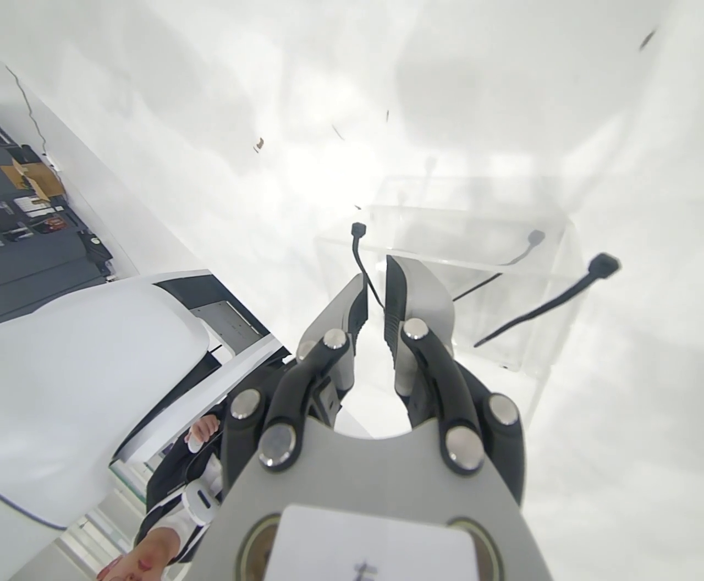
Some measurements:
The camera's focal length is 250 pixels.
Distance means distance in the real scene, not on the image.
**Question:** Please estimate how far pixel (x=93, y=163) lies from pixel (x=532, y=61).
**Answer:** roughly 3577 mm

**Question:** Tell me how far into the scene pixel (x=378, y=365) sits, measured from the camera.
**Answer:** roughly 209 mm

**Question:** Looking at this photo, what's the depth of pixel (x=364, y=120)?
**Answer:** roughly 111 mm

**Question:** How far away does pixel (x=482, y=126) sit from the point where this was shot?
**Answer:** roughly 90 mm

